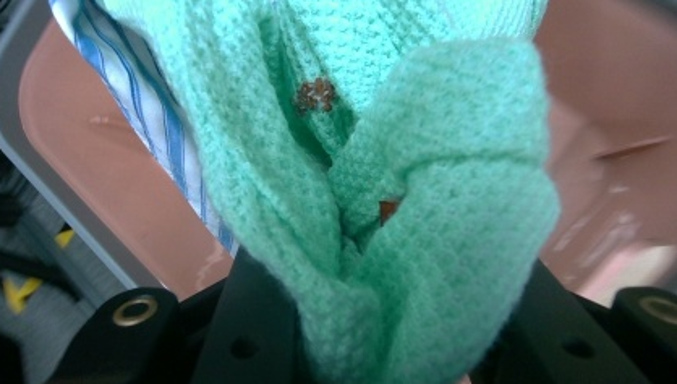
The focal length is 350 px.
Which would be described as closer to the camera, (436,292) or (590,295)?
(436,292)

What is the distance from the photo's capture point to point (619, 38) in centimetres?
13.0

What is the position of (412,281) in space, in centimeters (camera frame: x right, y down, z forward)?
(1.3, 1.6, 6.2)

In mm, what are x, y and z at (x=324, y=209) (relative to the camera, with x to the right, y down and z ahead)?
(-3, 4, 75)

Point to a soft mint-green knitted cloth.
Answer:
(376, 183)

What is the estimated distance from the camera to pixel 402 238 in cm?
6.4

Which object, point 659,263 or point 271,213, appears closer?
point 271,213

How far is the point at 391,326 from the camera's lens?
0.065 metres

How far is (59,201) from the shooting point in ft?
0.483

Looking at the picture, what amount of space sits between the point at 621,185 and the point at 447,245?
173 millimetres

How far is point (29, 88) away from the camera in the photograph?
0.174 metres

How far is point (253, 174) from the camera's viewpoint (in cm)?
7.0

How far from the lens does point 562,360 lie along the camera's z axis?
51 mm

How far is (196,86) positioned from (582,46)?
153 mm

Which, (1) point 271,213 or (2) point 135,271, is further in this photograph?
(2) point 135,271

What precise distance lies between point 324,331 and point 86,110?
21.4cm

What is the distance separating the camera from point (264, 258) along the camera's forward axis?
0.068m

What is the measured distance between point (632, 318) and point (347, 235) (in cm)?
5.5
